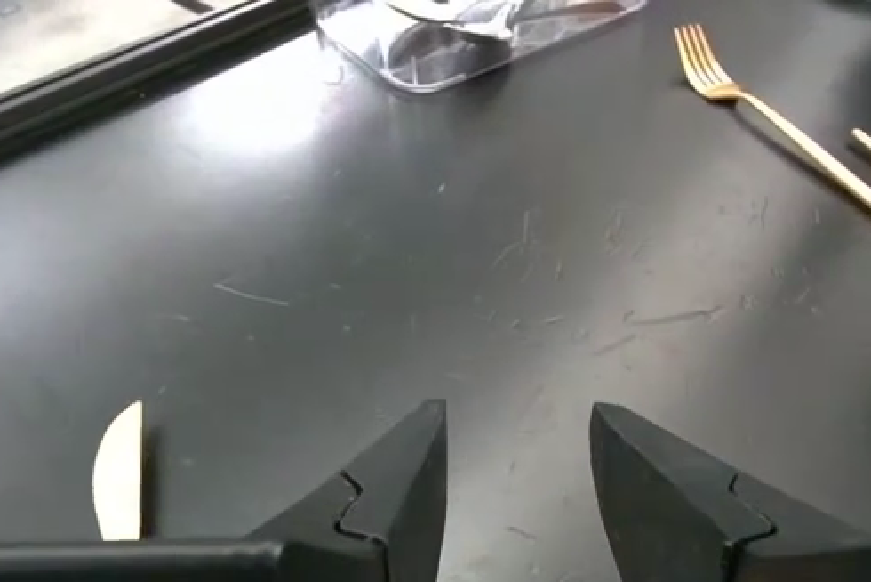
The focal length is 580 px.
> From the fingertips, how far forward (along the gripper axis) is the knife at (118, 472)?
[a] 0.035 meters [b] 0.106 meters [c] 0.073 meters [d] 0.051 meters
c
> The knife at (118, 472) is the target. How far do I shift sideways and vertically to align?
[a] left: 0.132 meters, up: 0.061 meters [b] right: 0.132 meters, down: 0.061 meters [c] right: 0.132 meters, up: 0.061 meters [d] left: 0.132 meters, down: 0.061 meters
d
